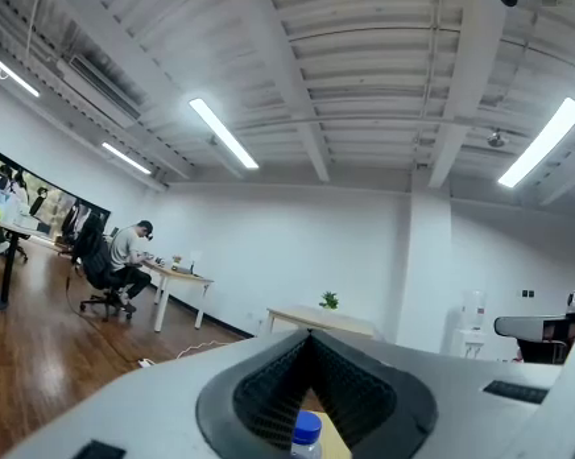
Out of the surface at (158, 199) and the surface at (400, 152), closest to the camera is the surface at (400, 152).
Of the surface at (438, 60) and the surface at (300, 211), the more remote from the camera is the surface at (300, 211).
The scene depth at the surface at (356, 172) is 2.78 meters.
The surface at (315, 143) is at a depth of 2.22 meters.
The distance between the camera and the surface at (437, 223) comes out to 2.06 meters.
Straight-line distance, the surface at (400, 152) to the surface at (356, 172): 0.70 meters.
